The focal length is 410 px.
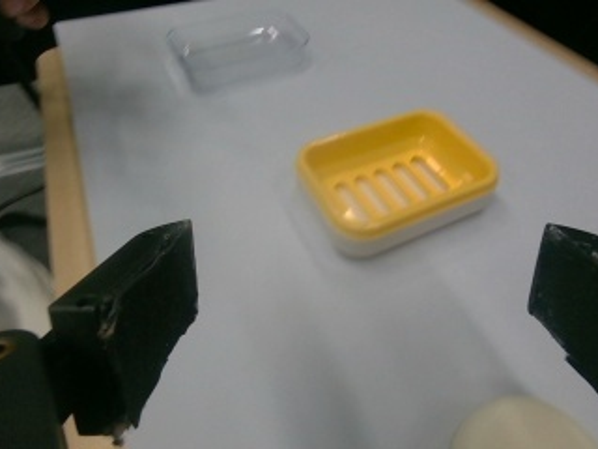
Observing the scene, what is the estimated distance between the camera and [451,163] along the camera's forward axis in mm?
309

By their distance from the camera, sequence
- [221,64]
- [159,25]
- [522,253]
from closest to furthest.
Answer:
[522,253], [221,64], [159,25]

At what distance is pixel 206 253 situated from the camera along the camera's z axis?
0.284 metres

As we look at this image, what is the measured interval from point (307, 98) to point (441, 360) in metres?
0.274

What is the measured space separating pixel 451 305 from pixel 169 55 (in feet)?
1.291

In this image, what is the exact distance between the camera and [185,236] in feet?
0.271

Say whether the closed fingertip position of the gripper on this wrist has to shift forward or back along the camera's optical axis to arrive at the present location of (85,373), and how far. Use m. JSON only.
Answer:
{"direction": "back", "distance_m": 0.053}

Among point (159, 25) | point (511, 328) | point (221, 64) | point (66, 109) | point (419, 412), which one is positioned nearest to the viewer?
point (419, 412)

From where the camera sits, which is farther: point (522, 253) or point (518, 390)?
point (522, 253)

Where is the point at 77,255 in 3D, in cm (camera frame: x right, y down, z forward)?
(-15.1, 2.1, 28.6)

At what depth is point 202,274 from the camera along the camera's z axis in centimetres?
27.3

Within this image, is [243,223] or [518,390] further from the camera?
[243,223]

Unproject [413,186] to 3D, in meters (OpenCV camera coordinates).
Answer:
(0.088, -0.029, 0.306)

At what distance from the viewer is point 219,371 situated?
0.231 metres

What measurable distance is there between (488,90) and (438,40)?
0.109 m

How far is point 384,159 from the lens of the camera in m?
0.320

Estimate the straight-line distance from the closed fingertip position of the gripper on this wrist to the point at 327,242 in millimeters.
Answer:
174

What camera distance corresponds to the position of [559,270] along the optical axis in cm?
8.0

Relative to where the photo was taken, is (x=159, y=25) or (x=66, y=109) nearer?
(x=66, y=109)

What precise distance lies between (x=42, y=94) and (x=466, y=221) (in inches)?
16.18

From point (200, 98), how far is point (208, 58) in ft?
0.240

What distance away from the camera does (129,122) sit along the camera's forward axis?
37.9 cm

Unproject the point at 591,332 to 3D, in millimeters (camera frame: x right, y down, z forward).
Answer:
(55, 20, 73)

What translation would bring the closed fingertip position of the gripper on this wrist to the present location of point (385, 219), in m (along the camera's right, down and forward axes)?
(0.039, -0.011, 0.138)

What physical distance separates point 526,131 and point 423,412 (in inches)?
10.85

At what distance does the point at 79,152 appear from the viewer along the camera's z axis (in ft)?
1.163

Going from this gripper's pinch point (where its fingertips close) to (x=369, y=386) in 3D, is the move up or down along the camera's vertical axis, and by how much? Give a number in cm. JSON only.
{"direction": "down", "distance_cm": 8.1}
